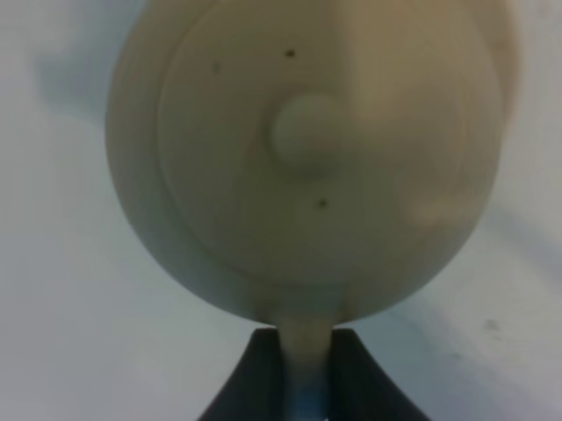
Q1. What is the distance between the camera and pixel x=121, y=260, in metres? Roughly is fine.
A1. 0.29 metres or so.

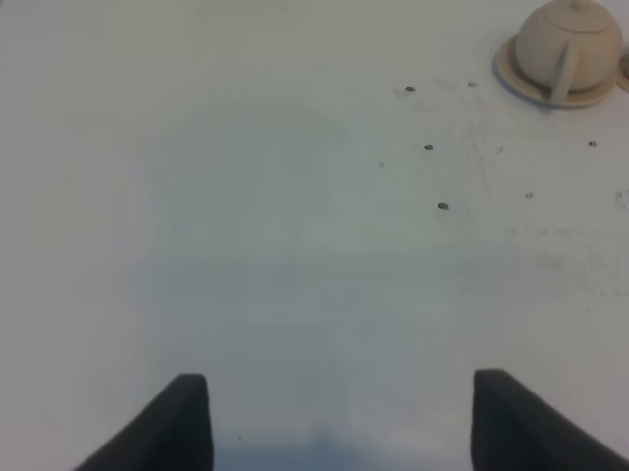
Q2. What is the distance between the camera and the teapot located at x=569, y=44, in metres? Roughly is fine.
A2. 0.49 metres or so.

